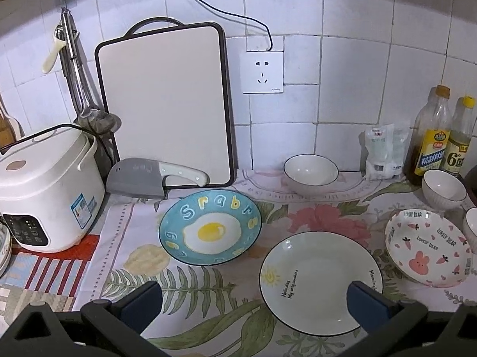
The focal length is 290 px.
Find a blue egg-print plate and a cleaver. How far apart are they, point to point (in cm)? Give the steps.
Blue egg-print plate: pixel (210, 227), depth ≈ 57.1 cm
Cleaver: pixel (132, 176), depth ≈ 62.1 cm
Gap across the image ≈ 22.1 cm
Depth gap = 62.1 - 57.1 = 5.0 cm
Distance = √(gap across the image² + depth gap²) = √(22.1² + 5.0²) = 22.7 cm
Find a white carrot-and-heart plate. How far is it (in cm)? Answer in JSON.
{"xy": [426, 247], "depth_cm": 50.6}
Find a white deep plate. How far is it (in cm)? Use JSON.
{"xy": [307, 273], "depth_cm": 47.9}
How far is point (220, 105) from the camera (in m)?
0.553
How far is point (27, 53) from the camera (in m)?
0.443
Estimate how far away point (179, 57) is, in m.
0.490
